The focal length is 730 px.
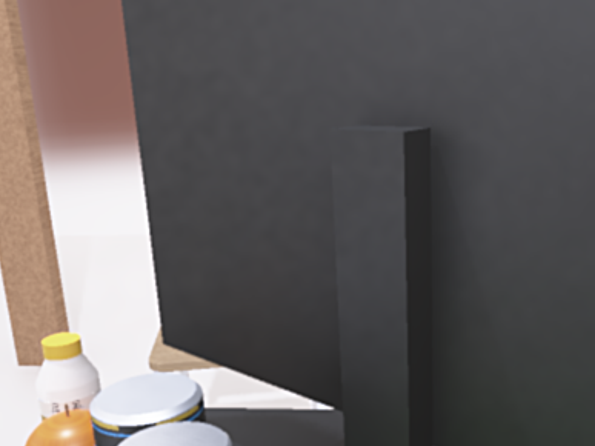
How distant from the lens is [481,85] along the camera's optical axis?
387mm

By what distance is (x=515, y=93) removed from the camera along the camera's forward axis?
1.226 feet

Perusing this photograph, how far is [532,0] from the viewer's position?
359 millimetres

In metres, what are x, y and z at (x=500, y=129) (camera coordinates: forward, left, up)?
(0.384, -0.108, 0.049)

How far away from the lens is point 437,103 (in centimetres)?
40.9

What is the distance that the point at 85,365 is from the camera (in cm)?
60.5

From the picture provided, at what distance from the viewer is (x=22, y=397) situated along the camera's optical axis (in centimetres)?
266.8

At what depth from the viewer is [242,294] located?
22.51 inches

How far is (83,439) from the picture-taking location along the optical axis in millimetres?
536

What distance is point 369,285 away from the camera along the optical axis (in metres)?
0.436
